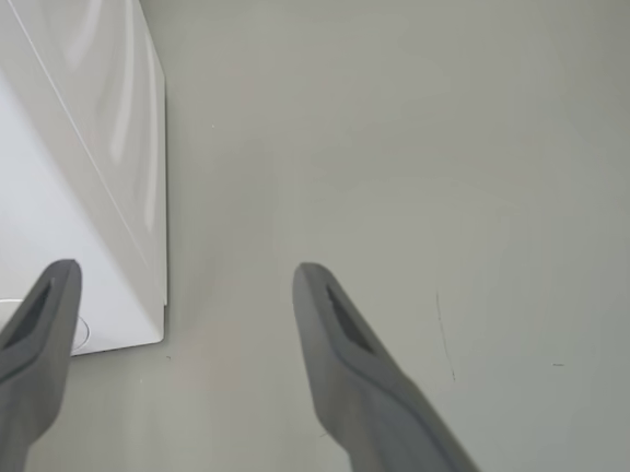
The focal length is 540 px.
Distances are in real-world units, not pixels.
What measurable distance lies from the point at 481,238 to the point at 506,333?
0.276ft

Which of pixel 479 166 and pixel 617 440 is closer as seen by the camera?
pixel 617 440

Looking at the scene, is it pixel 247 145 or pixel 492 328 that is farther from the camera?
pixel 247 145

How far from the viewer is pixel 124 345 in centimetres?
41.3

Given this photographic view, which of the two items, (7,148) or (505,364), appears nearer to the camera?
(7,148)

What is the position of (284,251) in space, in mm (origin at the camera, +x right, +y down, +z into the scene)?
(-27, 14, 490)

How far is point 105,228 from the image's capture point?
327 millimetres

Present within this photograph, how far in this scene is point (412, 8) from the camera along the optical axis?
705 mm

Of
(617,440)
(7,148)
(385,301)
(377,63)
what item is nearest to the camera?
(7,148)

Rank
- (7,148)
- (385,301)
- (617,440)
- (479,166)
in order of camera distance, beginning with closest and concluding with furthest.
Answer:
(7,148), (617,440), (385,301), (479,166)

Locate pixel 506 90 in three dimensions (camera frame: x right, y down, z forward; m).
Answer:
(0.188, -0.148, 0.587)

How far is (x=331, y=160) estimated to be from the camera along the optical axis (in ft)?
1.814

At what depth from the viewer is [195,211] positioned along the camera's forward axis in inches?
20.80

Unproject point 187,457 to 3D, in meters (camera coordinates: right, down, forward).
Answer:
(-0.090, 0.160, 0.386)

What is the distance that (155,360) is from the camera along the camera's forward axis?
434 millimetres

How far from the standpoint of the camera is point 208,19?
2.475 ft

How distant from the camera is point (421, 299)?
449 mm

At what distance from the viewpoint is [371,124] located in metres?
0.579

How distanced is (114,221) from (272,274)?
0.167 metres

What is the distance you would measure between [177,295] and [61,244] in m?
0.171

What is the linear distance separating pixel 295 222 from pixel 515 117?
23.3 cm

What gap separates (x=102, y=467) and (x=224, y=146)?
34.1cm

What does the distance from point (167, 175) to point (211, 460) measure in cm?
29.6
